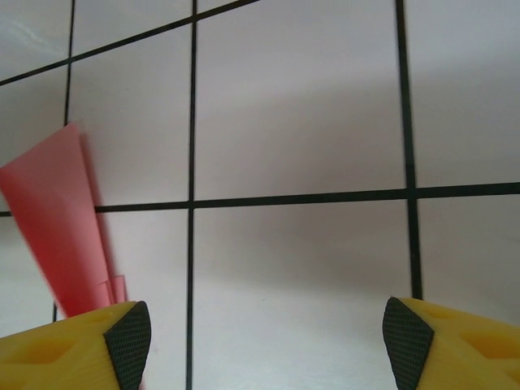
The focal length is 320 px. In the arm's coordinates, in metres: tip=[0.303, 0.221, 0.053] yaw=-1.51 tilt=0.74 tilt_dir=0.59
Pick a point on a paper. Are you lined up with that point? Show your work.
Paper: at (44, 183)
Going straight down, the gripper lands at: (310, 296)
Offset right in the image ≈ -0.169 m
Offset up in the image ≈ 0.063 m
Image right, in the arm's axes = (cos(yaw), sin(yaw)) = (cos(-1.51), sin(-1.51)) = (0.061, -0.998)
Image up, in the arm's axes = (-sin(yaw), cos(yaw)) = (0.998, 0.061)
Move = offset right * image right + offset up * image up = -0.169 * (0.061, -0.998) + 0.063 * (0.998, 0.061) = (0.053, 0.173) m
New position = tip + move = (0.303, 0.221) + (0.053, 0.173) = (0.356, 0.394) m
Distance to move = sqrt(0.053^2 + 0.173^2) = 0.181 m
Lined up (within 0.02 m)? 0.181 >= 0.02, so no
